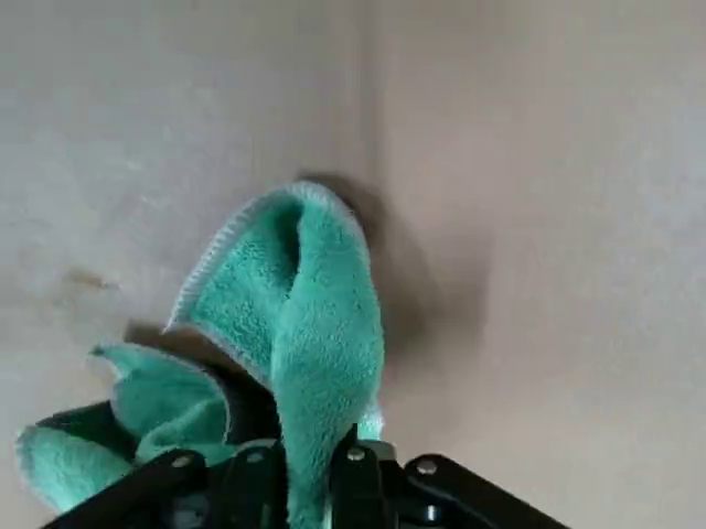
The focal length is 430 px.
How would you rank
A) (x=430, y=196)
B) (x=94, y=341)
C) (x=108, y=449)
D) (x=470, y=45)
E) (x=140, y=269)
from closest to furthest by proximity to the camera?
(x=470, y=45), (x=430, y=196), (x=108, y=449), (x=140, y=269), (x=94, y=341)

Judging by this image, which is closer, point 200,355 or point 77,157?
point 77,157

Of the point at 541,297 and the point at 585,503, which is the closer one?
the point at 541,297

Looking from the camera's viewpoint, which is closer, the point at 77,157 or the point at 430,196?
the point at 430,196

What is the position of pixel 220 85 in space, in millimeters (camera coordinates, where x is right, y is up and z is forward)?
(-38, 52, 121)

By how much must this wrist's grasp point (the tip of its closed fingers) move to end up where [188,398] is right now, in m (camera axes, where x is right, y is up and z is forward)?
(-0.053, 0.005, 0.002)

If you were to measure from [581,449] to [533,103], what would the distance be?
11.3 cm

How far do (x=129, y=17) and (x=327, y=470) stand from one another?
0.135 meters

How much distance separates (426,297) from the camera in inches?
5.26

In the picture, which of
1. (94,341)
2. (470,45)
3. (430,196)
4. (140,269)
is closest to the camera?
(470,45)

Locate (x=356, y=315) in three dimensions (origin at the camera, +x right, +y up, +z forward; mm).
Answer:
(1, -14, 117)

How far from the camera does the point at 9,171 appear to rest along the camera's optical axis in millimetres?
165

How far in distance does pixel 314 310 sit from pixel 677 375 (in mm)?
103

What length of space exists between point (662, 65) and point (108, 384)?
251mm

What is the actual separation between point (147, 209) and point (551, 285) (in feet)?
0.445

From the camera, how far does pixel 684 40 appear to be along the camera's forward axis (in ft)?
0.282

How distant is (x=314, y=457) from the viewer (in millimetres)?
106

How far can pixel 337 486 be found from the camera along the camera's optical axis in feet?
0.303

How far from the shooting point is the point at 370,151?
0.382ft

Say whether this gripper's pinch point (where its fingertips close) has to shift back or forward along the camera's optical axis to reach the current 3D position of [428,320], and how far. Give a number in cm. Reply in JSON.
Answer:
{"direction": "back", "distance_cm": 1.8}

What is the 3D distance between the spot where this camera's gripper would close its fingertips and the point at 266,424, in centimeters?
2.4

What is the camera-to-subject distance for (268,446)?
110mm

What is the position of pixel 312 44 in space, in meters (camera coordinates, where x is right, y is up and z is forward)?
(-0.011, 0.057, 0.109)

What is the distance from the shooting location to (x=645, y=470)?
137 millimetres

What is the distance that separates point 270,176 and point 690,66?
0.104 metres

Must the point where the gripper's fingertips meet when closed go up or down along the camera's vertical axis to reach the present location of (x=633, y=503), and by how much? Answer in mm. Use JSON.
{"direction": "down", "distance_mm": 27}

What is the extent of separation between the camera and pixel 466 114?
104 millimetres
